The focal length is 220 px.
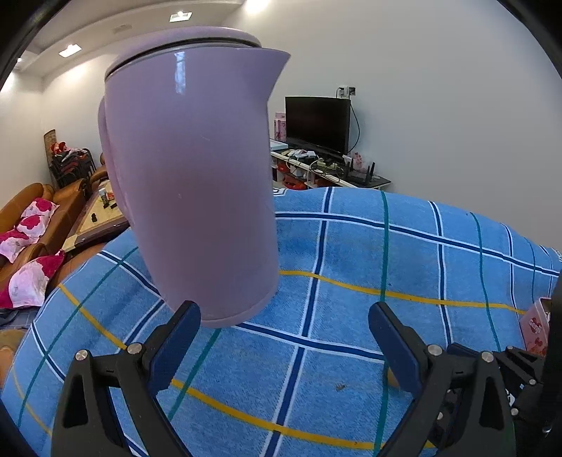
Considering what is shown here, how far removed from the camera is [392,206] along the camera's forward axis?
251 millimetres

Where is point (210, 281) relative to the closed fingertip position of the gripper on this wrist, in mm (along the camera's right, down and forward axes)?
(-55, -5, 24)

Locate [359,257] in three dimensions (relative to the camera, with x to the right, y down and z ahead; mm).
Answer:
(86, 17, 233)

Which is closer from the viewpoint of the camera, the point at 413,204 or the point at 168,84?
the point at 168,84

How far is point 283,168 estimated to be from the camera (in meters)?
1.94

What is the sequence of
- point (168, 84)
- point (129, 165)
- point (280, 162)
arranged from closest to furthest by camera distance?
point (168, 84) < point (129, 165) < point (280, 162)

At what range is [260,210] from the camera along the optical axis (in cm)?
15.5

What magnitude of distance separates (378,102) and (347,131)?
13.58 inches

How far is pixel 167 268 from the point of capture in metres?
0.14

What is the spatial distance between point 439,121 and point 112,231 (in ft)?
6.66

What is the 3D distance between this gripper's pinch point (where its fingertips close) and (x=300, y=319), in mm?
73

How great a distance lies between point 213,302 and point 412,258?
0.711 ft

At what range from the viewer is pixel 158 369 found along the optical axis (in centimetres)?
6.2

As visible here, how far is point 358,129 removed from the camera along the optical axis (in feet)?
4.75

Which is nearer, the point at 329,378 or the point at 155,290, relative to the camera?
the point at 329,378

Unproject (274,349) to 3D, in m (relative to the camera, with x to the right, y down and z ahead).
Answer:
(-0.007, 0.091, 0.167)

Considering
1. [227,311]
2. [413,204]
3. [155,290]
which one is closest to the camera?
[227,311]

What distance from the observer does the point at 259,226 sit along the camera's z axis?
16.1 cm

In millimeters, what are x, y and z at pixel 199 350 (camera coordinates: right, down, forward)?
(-74, 95, 163)

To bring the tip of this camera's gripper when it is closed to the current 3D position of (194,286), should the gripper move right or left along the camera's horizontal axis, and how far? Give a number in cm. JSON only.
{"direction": "left", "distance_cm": 6.8}

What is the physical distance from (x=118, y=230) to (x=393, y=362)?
4.435 ft

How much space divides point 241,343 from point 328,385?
0.269ft

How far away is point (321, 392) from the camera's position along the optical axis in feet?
0.44

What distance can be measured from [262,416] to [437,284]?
224mm

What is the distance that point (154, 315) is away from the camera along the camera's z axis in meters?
0.19

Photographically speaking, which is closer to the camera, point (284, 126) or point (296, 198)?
point (296, 198)

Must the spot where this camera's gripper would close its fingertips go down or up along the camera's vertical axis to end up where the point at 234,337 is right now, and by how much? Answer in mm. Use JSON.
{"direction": "down", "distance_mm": 50}
